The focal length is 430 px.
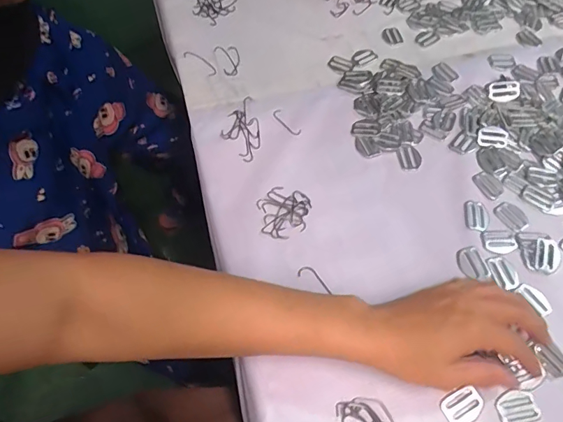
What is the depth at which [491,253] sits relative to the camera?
0.415 m

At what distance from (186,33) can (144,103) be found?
0.213 metres

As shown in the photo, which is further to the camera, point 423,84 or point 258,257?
point 423,84

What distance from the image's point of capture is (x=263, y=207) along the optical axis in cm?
43.4

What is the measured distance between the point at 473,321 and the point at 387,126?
0.250 metres

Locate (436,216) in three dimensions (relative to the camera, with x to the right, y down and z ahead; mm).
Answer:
(153, 5, 429)

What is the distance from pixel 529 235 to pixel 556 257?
3.0 cm

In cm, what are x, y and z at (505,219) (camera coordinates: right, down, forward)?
(22.4, 0.8, 43.5)

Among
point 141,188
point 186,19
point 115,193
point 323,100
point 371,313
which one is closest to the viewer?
point 371,313

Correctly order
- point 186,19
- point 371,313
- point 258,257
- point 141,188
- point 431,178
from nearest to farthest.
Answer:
point 371,313 < point 258,257 < point 431,178 < point 186,19 < point 141,188

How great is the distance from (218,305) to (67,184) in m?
0.395

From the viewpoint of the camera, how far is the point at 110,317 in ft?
0.907

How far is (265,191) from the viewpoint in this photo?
0.442 metres

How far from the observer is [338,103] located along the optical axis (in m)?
0.504

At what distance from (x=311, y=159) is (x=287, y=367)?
0.702 ft

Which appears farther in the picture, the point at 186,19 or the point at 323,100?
the point at 186,19

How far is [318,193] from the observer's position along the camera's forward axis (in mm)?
445

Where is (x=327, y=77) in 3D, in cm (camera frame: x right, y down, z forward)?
(5.7, -16.2, 53.0)

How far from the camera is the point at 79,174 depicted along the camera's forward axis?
62.7 cm

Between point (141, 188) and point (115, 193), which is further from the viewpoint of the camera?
point (141, 188)

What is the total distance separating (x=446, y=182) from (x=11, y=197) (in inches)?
19.64

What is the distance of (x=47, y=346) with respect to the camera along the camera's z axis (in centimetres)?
26.2

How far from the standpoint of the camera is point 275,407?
343 mm
